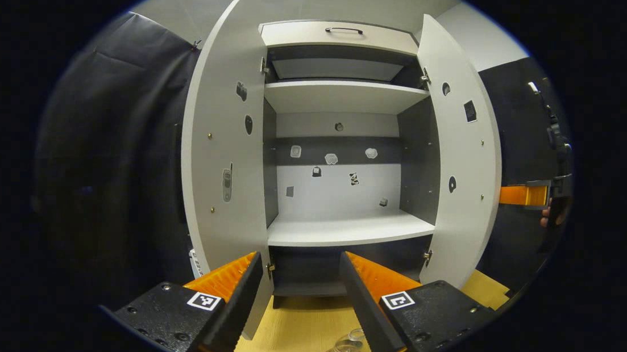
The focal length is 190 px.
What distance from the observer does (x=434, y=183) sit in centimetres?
44.5

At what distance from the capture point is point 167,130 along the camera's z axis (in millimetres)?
534

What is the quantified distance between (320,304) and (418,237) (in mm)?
420

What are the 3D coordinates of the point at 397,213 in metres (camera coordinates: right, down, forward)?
(0.328, 0.163, 0.640)

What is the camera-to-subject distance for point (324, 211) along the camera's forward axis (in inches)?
27.15

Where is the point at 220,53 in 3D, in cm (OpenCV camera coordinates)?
(-12.2, -19.1, 16.7)

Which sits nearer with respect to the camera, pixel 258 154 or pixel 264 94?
pixel 258 154

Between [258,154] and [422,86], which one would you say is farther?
[422,86]

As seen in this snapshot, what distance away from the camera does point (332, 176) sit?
0.679 m

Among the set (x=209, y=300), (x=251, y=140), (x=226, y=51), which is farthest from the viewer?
(x=251, y=140)

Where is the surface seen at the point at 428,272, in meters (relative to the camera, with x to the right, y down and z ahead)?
(0.348, 0.323, 0.385)

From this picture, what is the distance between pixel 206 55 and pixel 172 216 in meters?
0.704

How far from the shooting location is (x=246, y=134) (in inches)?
12.15

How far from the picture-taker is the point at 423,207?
50.7cm

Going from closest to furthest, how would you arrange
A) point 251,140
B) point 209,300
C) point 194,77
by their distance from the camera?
1. point 209,300
2. point 194,77
3. point 251,140

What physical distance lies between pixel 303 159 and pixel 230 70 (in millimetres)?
486

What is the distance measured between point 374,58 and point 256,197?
2.033 feet

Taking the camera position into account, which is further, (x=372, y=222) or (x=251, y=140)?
(x=372, y=222)

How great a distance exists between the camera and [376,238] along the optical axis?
16.21 inches

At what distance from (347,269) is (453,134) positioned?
436 millimetres

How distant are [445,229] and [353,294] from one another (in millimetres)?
425

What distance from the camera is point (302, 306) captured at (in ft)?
1.555

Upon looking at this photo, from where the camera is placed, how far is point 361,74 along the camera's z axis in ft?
2.033
